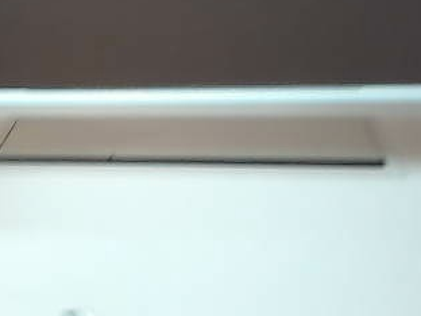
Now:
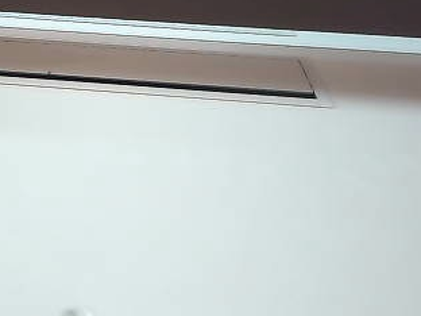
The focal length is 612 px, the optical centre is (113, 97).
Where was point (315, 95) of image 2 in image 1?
[383, 163]
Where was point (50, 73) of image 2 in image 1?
[114, 156]
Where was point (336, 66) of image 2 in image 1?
[407, 125]
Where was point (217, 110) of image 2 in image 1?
[285, 189]
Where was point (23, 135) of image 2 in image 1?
[92, 235]
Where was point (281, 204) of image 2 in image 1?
[360, 307]
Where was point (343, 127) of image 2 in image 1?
[420, 203]
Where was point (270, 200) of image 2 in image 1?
[348, 302]
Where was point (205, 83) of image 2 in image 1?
[270, 156]
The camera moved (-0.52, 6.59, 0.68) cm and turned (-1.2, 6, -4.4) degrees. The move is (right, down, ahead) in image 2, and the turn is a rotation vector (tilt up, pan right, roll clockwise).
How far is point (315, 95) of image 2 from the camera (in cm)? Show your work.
In image 1: (383, 163)
Lens distortion: small
Without the rotation = (383, 163) rotated by (1.2, -6, 4.4) degrees = (304, 165)
Shift in y = 165 - 95 = 70 px
Pixels from centre = 165 - 97 = 68 px
Depth = (focal length * move down - pixels from centre * move ahead) / shift = (612 * 6.59 - 68 * 0.68) / 70 = (4033.08 - 46.24) / 70 = 3986.84 / 70 = 57.0 cm
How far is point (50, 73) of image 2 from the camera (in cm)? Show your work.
In image 1: (114, 156)
Lens distortion: small
Without the rotation = (114, 156) rotated by (1.2, -6, 4.4) degrees = (46, 141)
Shift in y = 141 - 73 = 68 px
Pixels from centre = 141 - 97 = 44 px
Depth = (focal length * move down - pixels from centre * move ahead) / shift = (612 * 6.59 - 44 * 0.68) / 68 = (4033.08 - 29.92) / 68 = 4003.16 / 68 = 58.9 cm
